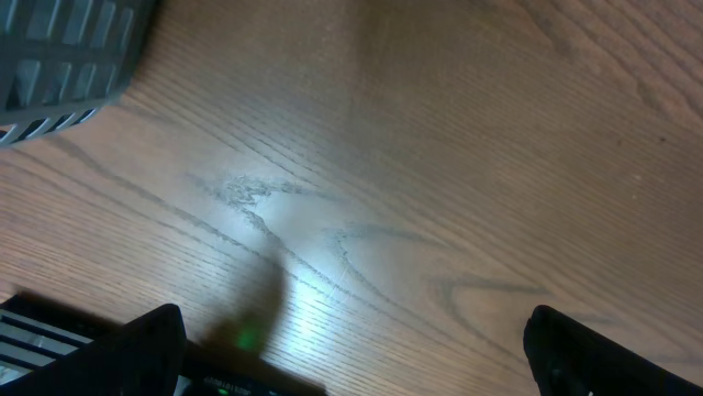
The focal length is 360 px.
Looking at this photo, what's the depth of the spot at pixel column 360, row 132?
Maybe 0.293 m.
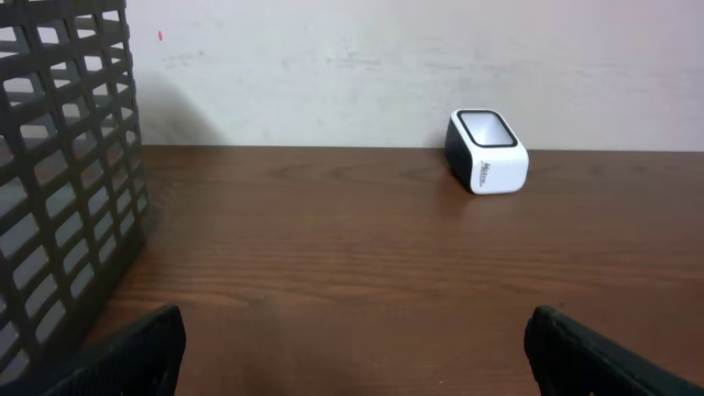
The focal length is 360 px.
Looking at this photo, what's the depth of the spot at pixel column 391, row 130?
Maybe 0.616 m.
